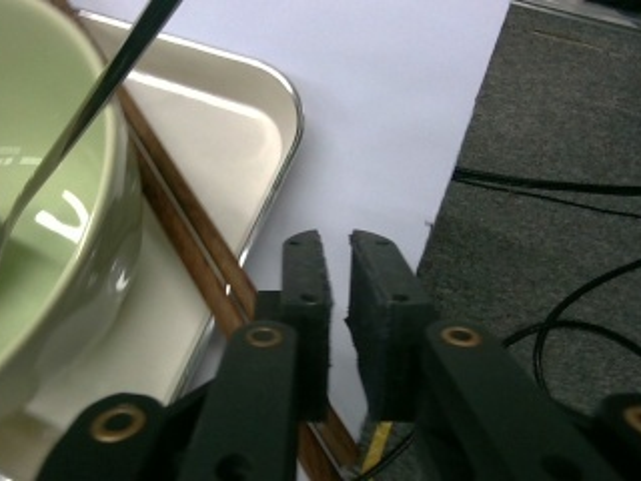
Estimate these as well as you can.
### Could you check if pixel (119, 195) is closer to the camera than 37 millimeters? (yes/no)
no

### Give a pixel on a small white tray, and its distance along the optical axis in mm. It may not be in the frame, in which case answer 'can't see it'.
(217, 111), 170 millimeters

